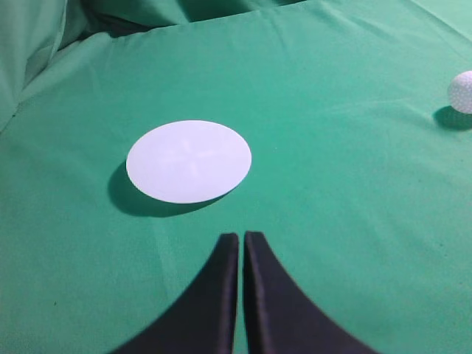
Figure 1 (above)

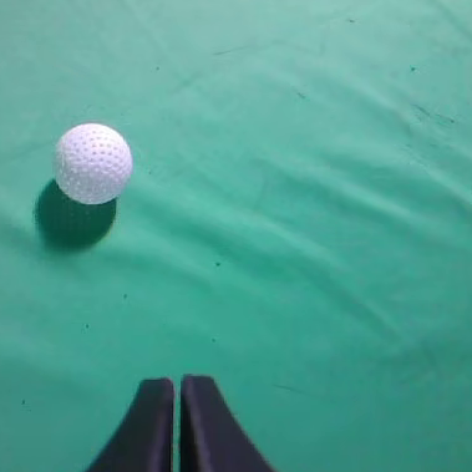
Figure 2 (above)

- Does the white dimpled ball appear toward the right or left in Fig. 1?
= right
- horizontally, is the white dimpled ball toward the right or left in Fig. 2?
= left
